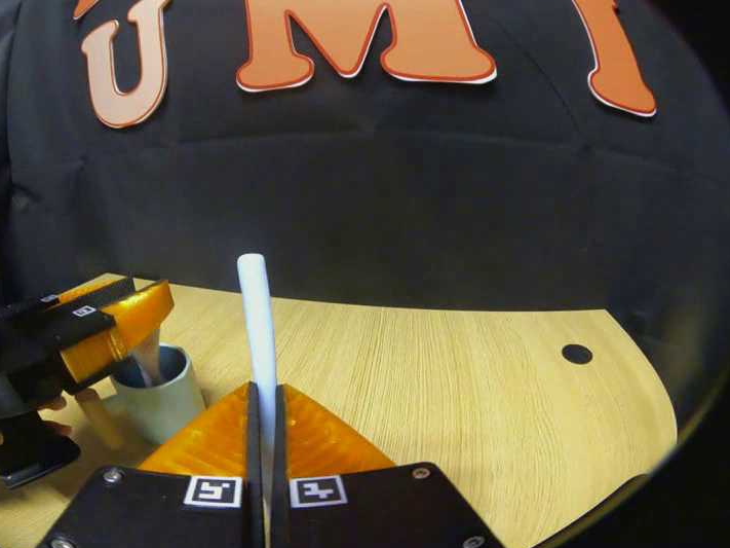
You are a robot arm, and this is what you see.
Operator: Determine the distance from the wooden desktop at (x=444, y=404) to pixel (x=65, y=415).
Options: 71.6cm | 47.5cm
Robot: 47.5cm
Operator: Distance between pixel (x=285, y=97) and the white toothbrush at (x=257, y=321) please
Options: 43.3cm | 19.8cm
Robot: 43.3cm
Operator: Hey, which is nearer the camera, the white toothbrush at (x=257, y=321) or the wooden desktop at (x=444, y=404)?
Options: the wooden desktop | the white toothbrush
Robot: the white toothbrush
